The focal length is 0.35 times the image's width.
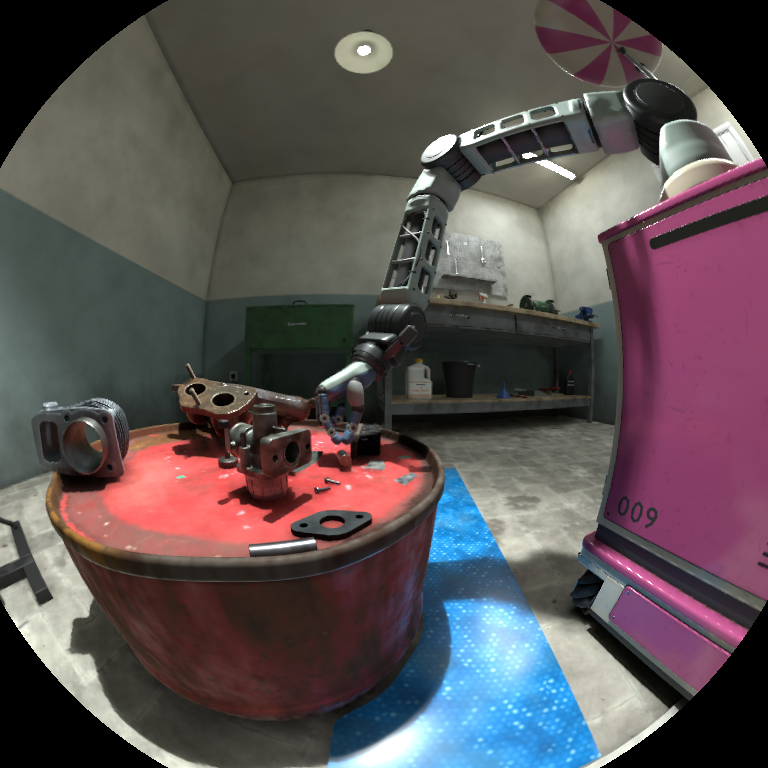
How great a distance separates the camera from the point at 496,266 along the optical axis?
231.9 centimetres

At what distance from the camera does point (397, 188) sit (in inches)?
86.25

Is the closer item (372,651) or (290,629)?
(290,629)

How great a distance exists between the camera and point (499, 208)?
2.340m

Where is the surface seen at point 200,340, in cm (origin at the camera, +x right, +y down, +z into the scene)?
(-164.8, -39.1, 196.9)

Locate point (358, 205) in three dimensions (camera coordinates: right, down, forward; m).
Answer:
(-0.245, -1.718, 2.150)

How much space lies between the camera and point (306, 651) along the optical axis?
13.1 cm

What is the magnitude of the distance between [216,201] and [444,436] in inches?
115.37

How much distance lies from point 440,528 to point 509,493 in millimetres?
339

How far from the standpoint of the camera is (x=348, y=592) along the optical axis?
152mm

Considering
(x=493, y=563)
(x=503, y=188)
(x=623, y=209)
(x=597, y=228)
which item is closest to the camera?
(x=493, y=563)

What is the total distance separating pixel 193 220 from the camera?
1.510 meters

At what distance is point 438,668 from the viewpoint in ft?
0.683

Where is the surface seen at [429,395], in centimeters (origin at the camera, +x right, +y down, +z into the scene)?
(30.6, 7.7, 176.6)

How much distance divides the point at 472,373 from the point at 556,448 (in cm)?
81.0

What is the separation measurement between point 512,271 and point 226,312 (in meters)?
2.819

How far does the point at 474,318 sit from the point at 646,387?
5.152 ft

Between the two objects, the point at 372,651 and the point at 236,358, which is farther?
the point at 236,358

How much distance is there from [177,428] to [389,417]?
127.1cm

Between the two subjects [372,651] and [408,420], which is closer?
[372,651]

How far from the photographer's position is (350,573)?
0.153 metres

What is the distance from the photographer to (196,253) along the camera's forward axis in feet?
5.538

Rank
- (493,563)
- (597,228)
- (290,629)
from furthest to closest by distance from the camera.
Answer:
(597,228) > (493,563) > (290,629)
